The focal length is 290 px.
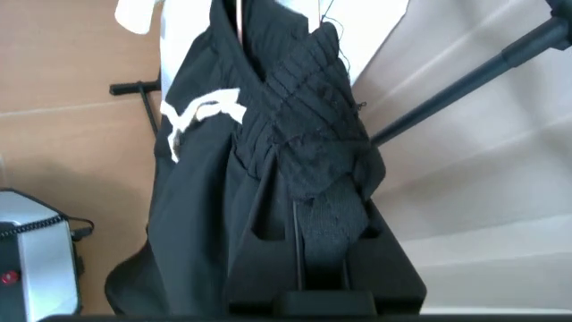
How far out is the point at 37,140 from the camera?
40.75 inches

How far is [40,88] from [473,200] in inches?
57.34

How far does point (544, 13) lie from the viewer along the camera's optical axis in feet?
1.351

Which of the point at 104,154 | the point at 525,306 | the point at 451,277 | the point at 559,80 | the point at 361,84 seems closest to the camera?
the point at 559,80

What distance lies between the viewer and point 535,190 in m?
0.460

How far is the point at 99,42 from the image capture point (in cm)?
128.6

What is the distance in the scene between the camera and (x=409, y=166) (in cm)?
66.9

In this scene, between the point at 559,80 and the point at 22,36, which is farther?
the point at 22,36

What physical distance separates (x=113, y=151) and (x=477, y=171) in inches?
47.32

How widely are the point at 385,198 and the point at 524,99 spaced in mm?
382

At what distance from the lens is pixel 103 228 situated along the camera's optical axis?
1022mm

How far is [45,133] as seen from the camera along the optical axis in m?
1.056

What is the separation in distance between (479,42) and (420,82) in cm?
12.9

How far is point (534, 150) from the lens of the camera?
459 mm

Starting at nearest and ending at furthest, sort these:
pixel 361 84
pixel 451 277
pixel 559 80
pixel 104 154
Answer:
pixel 559 80
pixel 451 277
pixel 361 84
pixel 104 154

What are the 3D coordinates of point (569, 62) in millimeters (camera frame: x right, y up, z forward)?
(402, 135, 401)

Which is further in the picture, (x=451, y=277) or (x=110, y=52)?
(x=110, y=52)

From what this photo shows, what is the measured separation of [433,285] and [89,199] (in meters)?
1.126

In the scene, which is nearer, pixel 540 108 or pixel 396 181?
pixel 540 108

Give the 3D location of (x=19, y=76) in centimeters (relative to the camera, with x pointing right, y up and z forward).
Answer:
(-99.9, 31.2, 108.5)

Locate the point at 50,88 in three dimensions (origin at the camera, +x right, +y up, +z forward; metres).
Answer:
(-0.910, 0.274, 1.121)

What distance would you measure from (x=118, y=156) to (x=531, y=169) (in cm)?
125.6

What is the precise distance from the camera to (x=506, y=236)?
0.509 metres
